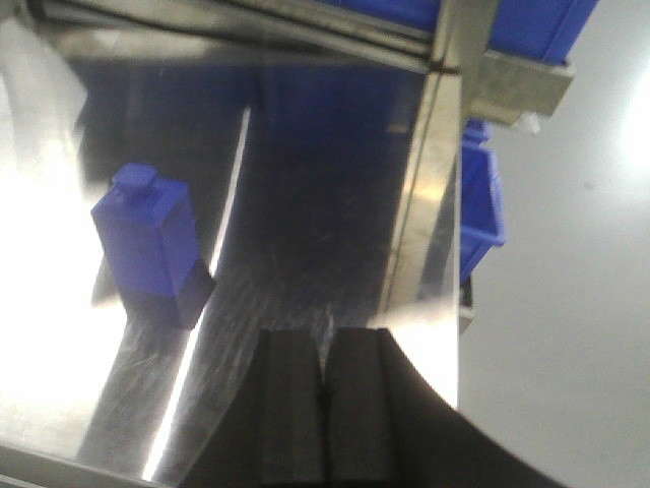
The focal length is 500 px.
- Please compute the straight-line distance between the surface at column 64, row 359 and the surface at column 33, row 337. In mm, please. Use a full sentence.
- A string stretched from the surface at column 64, row 359 to the surface at column 33, row 337 would measure 29 millimeters.
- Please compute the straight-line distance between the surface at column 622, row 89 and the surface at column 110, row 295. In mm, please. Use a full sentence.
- A string stretched from the surface at column 622, row 89 to the surface at column 110, row 295 would measure 2670 millimeters.
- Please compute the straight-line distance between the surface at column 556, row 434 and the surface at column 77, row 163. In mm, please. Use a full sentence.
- A string stretched from the surface at column 556, row 434 to the surface at column 77, row 163 would measure 1178 millimeters.
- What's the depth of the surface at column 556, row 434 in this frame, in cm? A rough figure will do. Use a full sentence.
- The camera is separated from the surface at column 556, row 434 by 117 centimeters.
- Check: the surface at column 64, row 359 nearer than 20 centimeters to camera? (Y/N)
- N
